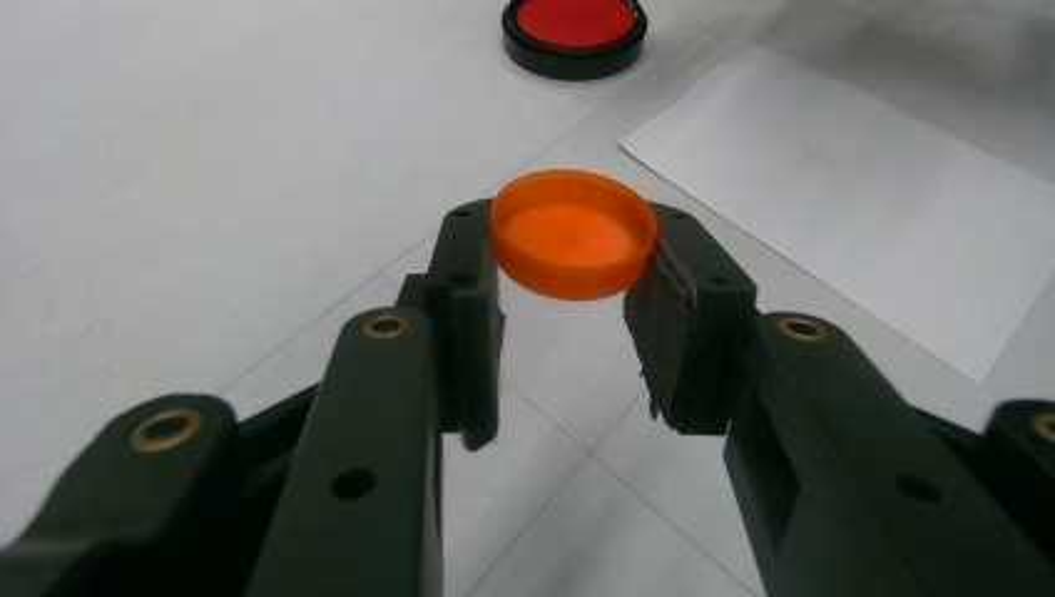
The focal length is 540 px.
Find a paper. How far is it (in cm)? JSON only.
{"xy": [914, 220], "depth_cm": 20.0}
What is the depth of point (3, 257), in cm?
18.7
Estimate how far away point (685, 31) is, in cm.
27.2
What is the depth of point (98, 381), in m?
0.160
